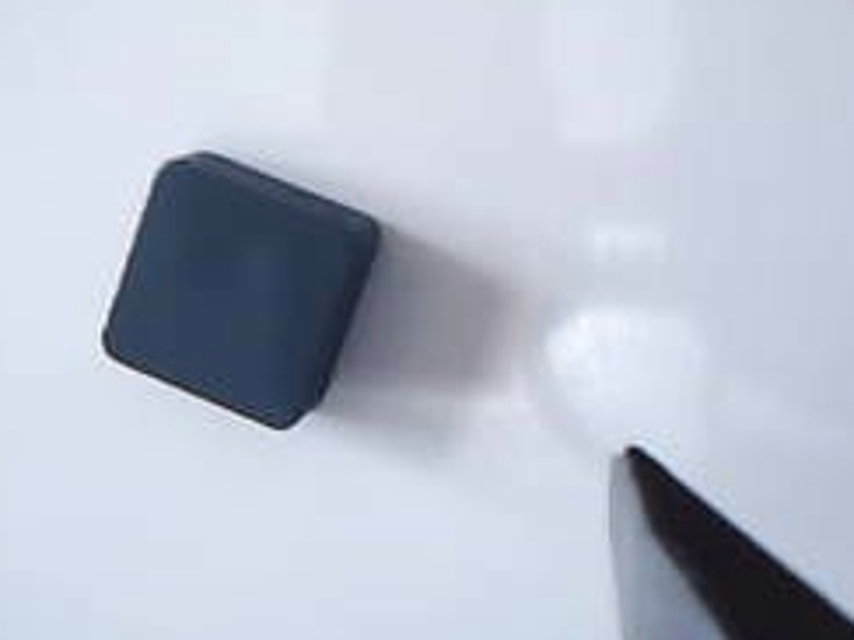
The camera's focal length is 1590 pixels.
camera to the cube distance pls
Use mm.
224 mm.
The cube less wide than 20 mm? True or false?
False.
